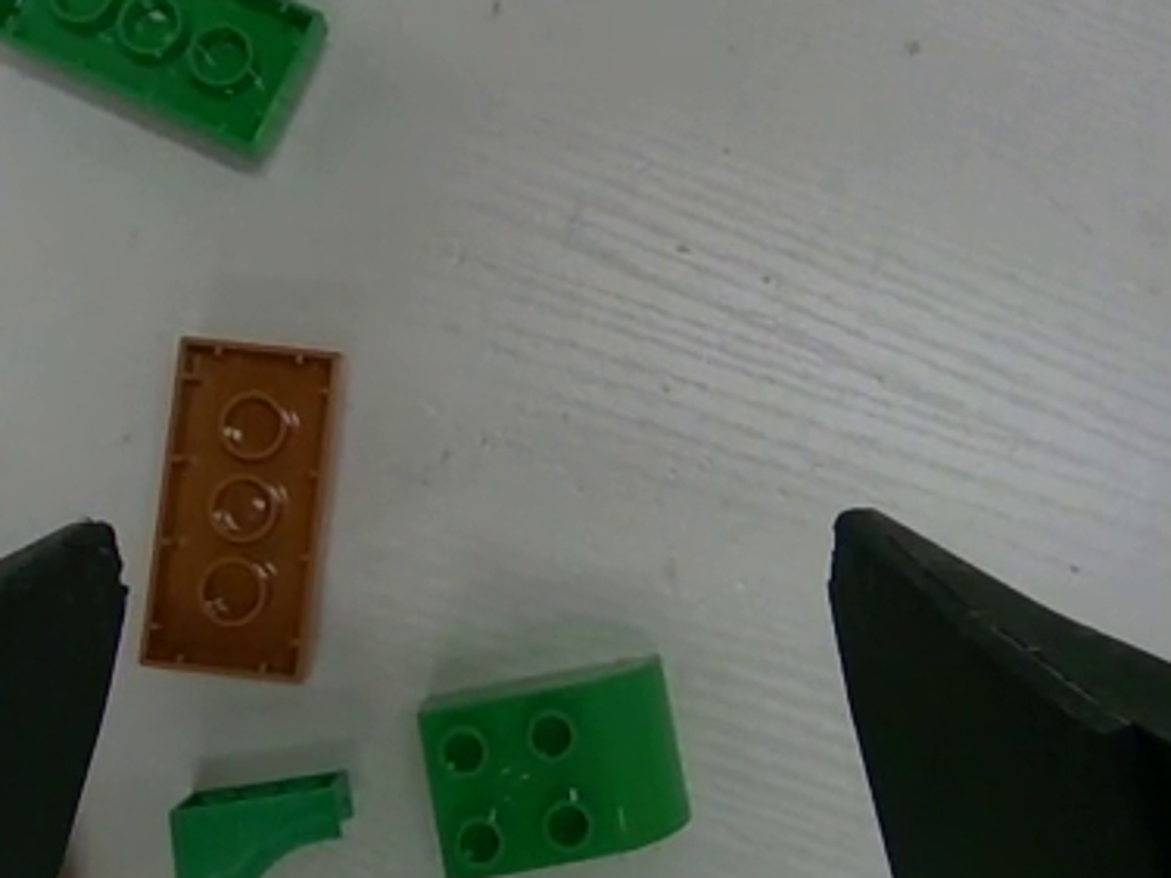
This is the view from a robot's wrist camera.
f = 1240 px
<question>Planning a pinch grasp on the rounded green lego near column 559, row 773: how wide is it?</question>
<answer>My estimate is 1.3 inches.</answer>
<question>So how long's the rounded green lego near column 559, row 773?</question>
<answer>About 1.9 inches.</answer>
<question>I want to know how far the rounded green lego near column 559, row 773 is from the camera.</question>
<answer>Roughly 8.7 inches.</answer>
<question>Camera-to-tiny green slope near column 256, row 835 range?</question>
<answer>Roughly 8.9 inches.</answer>
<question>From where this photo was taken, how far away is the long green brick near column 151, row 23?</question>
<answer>9.9 inches or so.</answer>
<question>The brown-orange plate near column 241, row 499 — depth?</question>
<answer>9.4 inches or so.</answer>
